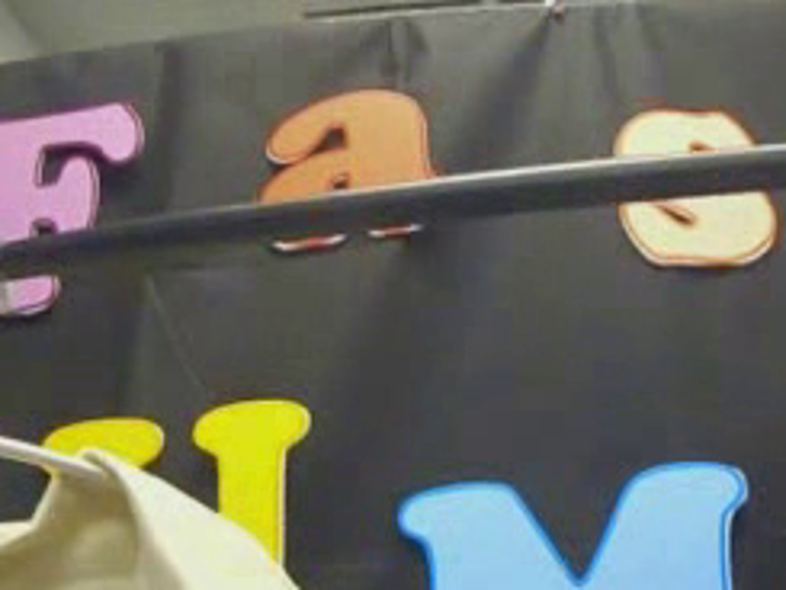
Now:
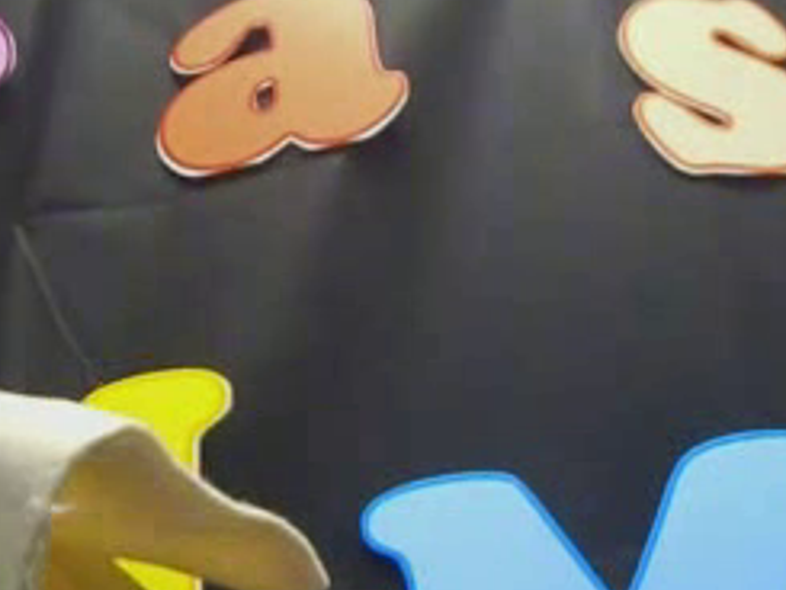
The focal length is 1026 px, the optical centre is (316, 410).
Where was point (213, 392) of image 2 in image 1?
[295, 418]
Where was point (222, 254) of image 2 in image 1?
[304, 311]
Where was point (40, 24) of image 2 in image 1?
[160, 108]
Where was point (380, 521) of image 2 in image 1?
[411, 515]
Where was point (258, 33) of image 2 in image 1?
[335, 133]
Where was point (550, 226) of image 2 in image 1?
[552, 303]
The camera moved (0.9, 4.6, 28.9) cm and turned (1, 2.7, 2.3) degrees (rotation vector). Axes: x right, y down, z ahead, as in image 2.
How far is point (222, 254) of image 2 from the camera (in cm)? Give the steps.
In image 1: (304, 311)
Lens distortion: too large to triangulate
Depth by eye ≈ 83.9 cm
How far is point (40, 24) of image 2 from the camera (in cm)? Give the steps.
In image 1: (160, 108)
Lens distortion: too large to triangulate
Depth by eye ≈ 100.5 cm
